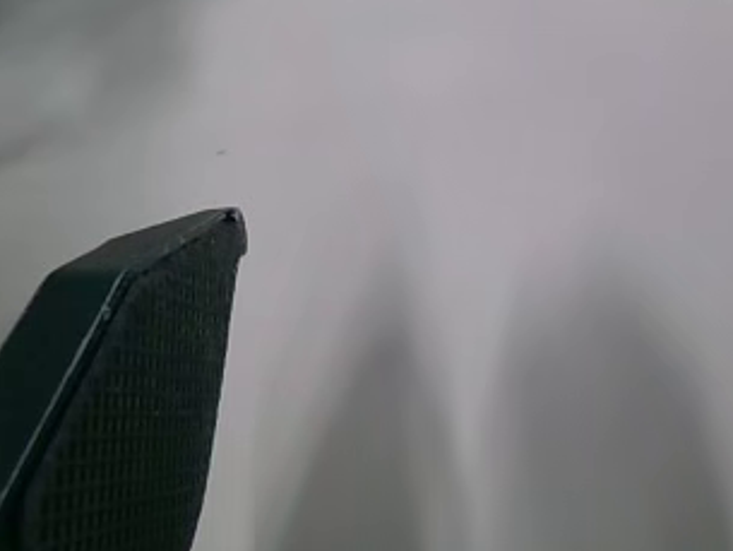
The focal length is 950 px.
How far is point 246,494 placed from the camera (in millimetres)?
122

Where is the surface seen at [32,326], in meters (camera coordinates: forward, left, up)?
(0.073, 0.024, -0.004)

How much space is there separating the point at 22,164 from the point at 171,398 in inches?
3.66

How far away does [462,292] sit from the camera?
141 millimetres

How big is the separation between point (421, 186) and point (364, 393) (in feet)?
0.130

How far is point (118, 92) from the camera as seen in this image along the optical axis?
171 mm

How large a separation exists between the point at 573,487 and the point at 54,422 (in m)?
0.074

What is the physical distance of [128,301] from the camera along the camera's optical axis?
75mm

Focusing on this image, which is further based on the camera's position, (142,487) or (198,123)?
(198,123)

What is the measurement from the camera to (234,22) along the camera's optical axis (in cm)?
18.3

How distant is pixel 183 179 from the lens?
0.516ft

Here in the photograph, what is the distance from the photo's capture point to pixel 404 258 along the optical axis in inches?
5.73

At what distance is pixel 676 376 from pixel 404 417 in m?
0.038

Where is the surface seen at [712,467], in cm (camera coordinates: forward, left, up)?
(12.1, -4.5, -2.5)

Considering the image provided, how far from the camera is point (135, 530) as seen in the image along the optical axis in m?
0.074

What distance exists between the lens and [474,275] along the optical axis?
143 millimetres

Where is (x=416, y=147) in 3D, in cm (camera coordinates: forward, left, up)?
(16.1, -0.9, 2.2)

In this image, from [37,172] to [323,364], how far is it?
61 mm
